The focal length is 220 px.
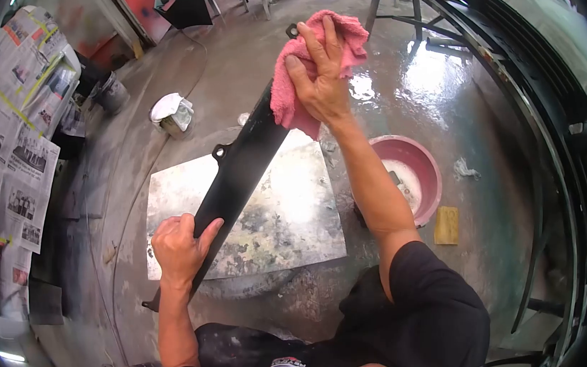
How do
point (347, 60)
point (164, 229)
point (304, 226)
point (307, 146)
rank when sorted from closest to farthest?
1. point (347, 60)
2. point (164, 229)
3. point (304, 226)
4. point (307, 146)

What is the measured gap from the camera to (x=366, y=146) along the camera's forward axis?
31.8 cm

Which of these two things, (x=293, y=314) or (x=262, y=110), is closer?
(x=262, y=110)

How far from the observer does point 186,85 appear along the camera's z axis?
129.7 cm

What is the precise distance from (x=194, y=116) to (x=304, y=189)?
2.919 feet

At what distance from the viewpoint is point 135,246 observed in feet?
3.066

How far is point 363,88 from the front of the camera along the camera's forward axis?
98.9 centimetres

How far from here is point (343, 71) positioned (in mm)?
268

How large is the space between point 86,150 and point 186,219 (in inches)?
87.80

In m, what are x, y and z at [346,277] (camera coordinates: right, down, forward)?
(0.180, 0.321, 0.685)

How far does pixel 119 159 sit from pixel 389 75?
1.866 m

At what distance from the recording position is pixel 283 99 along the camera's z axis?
279 mm

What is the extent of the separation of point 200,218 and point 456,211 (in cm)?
84.2

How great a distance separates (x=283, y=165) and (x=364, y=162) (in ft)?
1.184

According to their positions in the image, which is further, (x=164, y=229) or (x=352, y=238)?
(x=352, y=238)

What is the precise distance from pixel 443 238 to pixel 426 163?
1.019 ft

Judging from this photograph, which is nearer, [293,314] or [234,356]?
[234,356]

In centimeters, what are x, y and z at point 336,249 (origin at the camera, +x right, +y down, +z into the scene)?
(11.2, 16.9, 54.2)

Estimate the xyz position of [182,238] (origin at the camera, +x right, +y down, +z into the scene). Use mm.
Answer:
(-157, 79, 275)

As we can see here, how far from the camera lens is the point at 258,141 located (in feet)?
1.020

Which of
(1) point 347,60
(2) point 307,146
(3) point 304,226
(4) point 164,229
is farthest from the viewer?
(2) point 307,146

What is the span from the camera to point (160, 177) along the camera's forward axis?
0.748m

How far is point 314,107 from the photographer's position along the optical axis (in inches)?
11.27
